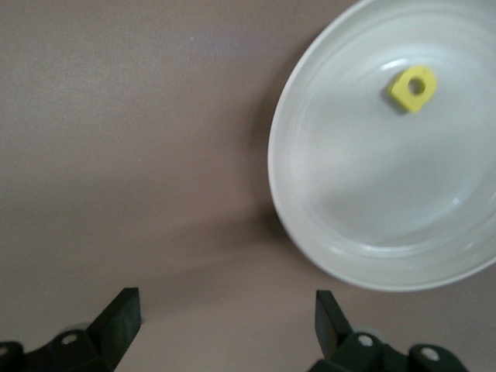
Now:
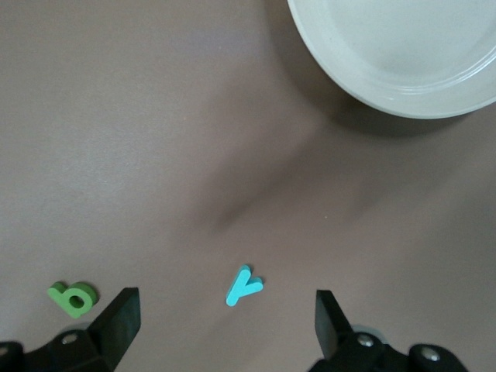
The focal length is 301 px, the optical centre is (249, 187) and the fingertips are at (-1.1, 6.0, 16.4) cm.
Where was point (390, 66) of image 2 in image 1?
[333, 207]
